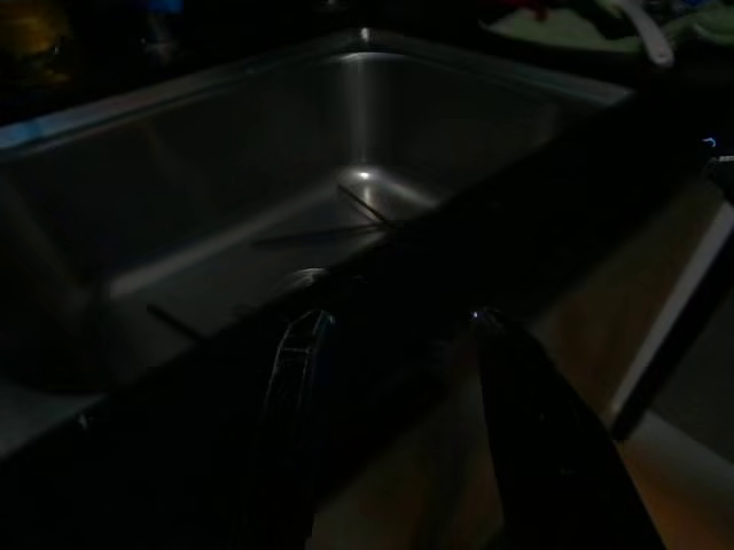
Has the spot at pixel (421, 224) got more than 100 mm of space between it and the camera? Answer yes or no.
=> yes
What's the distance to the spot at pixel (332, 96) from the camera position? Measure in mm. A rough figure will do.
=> 626
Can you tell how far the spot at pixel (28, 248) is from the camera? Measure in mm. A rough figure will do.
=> 427
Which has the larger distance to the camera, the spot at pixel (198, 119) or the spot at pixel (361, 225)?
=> spot at pixel (361, 225)
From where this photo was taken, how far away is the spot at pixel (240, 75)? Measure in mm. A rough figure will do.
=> 552
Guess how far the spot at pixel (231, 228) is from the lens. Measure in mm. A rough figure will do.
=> 622
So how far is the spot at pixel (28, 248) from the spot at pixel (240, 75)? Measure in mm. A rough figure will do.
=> 296
